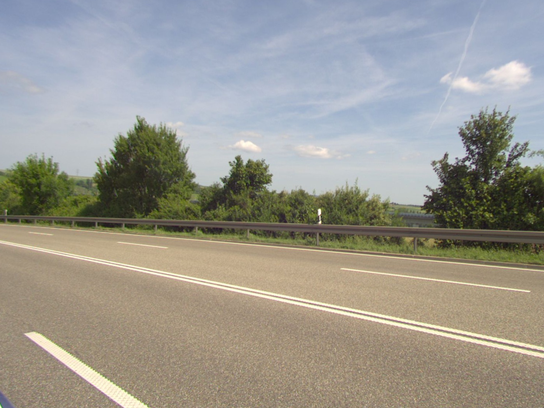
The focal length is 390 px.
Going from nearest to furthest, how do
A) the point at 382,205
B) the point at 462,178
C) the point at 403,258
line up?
the point at 403,258 → the point at 462,178 → the point at 382,205

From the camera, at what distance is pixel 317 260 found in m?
11.1

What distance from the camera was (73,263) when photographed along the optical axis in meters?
11.2

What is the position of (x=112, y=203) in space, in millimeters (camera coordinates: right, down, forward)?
(-13252, -72, 33396)

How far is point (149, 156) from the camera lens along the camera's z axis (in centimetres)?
2803

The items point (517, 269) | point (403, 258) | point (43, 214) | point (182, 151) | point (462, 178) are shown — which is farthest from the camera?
point (43, 214)

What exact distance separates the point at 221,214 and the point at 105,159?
55.8 feet

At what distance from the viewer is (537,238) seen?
960cm

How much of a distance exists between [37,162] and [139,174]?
67.6ft

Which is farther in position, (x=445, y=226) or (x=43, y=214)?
(x=43, y=214)

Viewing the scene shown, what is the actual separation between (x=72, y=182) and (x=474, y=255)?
45528mm

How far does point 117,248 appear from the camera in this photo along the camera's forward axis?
15.4 metres

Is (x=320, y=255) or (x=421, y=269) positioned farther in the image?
(x=320, y=255)

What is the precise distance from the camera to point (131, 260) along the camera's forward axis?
11.6m

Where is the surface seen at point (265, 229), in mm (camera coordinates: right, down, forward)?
(-257, 1066, 16680)

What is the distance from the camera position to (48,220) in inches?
1358

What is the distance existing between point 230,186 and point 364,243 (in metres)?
11.1

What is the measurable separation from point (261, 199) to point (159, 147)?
34.1 ft

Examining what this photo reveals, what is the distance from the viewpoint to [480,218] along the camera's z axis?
12.8 metres

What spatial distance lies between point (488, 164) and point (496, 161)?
1.25 feet

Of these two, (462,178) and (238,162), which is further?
(238,162)

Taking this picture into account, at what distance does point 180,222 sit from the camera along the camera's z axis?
840 inches

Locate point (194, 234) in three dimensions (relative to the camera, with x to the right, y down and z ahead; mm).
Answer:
(-4003, 1527, 20399)
